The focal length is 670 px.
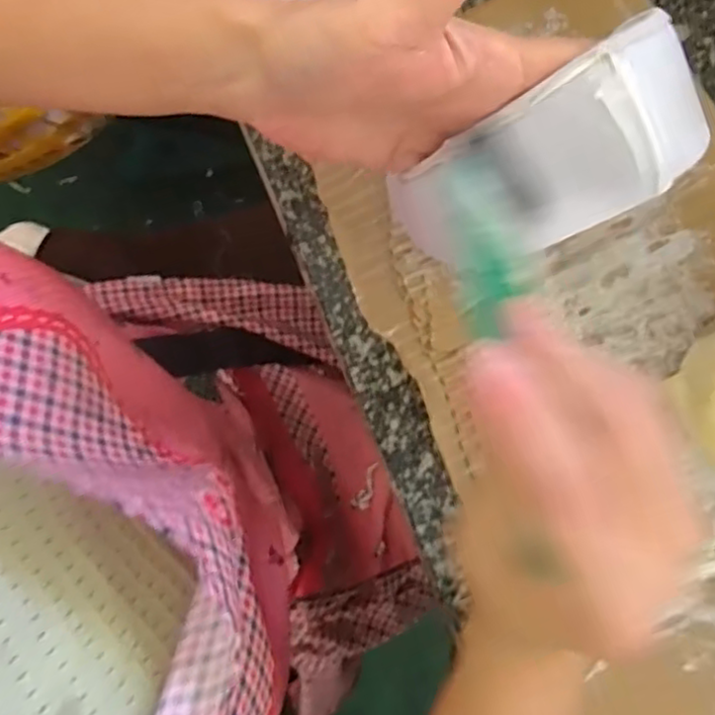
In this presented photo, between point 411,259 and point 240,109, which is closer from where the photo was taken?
point 240,109

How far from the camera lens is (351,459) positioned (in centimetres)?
46.2

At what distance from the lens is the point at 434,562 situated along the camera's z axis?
344 millimetres

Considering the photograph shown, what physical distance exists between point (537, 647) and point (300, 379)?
0.254 m

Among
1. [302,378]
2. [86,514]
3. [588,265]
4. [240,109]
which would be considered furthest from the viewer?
[302,378]

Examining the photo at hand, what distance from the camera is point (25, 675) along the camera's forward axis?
0.230 meters

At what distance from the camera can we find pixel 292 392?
17.46 inches

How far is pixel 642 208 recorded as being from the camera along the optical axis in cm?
31.1

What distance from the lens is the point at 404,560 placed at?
1.526ft

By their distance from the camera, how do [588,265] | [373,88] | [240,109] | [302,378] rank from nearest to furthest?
[373,88], [240,109], [588,265], [302,378]

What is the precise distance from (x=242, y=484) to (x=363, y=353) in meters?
0.098

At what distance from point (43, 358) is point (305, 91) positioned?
0.143 metres

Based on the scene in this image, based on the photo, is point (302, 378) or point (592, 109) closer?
point (592, 109)

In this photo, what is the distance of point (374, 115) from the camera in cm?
21.0

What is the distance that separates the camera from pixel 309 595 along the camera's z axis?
443 mm

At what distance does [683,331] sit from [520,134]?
0.526ft

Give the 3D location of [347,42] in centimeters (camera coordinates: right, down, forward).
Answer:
(-0.3, -8.8, 17.2)

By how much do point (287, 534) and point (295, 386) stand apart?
84 millimetres

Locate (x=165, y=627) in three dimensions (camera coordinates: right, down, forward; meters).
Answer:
(-0.061, 0.085, 0.264)

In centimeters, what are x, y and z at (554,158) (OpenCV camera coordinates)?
(6.8, -6.9, 21.2)

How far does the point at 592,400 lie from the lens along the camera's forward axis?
0.569 feet

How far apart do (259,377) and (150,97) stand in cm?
22.8

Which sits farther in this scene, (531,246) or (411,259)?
(411,259)
